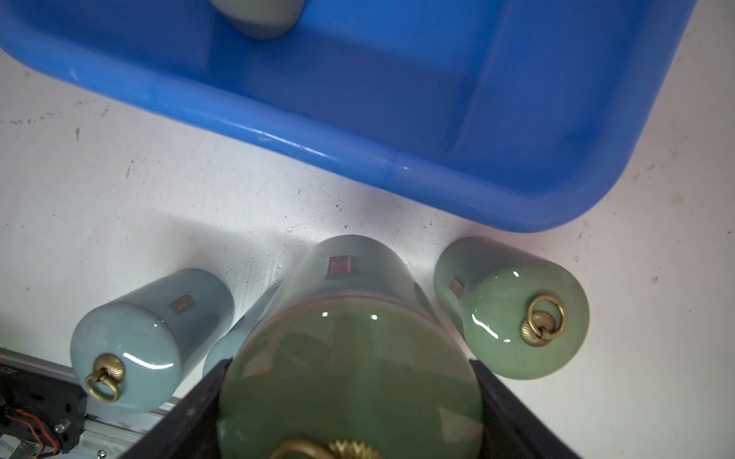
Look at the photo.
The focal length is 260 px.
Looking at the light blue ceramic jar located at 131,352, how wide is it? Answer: 2.9 in.
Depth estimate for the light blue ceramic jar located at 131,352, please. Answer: 6.8 in.
